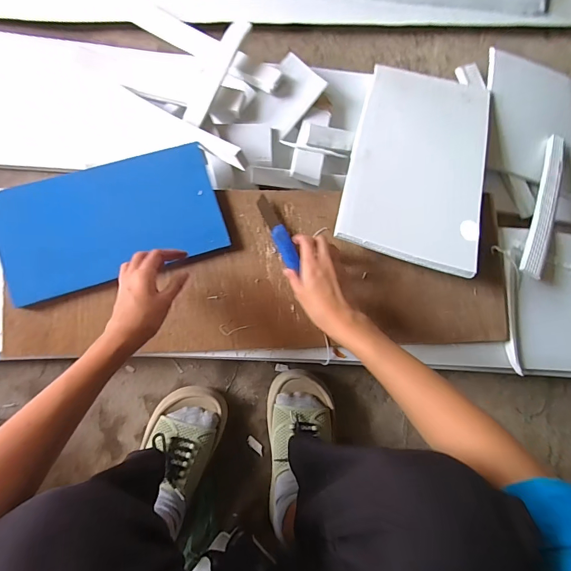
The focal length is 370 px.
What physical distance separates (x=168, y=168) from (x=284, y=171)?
0.564 feet

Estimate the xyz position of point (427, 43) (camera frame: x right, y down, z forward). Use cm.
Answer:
(26.1, -44.6, 69.4)

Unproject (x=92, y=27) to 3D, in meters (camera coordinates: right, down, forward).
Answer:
(-0.327, -0.436, 0.621)

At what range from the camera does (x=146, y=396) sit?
1.837 ft

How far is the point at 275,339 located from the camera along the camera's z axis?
51.8 cm

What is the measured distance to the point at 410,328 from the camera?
1.811 feet

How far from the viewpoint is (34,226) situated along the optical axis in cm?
46.2

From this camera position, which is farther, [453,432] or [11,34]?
[11,34]

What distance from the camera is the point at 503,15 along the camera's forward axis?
0.702 m

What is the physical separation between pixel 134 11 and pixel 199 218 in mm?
396

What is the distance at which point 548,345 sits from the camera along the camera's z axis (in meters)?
0.641

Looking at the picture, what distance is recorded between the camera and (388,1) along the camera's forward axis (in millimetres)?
666

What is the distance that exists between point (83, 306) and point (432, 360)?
51.2 centimetres

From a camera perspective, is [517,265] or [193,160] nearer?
[193,160]

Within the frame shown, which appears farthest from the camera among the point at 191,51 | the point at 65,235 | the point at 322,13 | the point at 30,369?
the point at 322,13

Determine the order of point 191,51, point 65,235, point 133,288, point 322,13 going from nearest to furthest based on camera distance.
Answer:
1. point 133,288
2. point 65,235
3. point 191,51
4. point 322,13

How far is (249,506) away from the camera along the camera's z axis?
55.9 cm

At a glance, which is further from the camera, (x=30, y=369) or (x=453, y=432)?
(x=30, y=369)

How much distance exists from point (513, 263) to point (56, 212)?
0.654 m

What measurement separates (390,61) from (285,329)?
53.3 centimetres

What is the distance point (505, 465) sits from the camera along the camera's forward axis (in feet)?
0.984

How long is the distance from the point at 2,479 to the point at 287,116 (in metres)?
0.565

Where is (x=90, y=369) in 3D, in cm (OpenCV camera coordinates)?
(-17.0, 7.3, 31.8)
